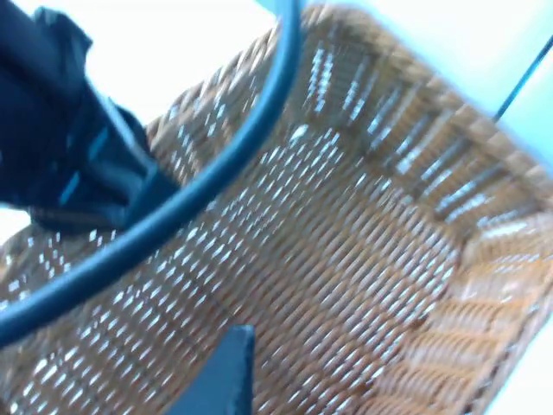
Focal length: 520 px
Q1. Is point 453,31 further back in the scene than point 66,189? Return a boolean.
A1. true

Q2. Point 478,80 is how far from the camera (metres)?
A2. 0.506

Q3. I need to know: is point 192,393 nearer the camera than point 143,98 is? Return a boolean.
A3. true

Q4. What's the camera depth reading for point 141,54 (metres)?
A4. 0.562

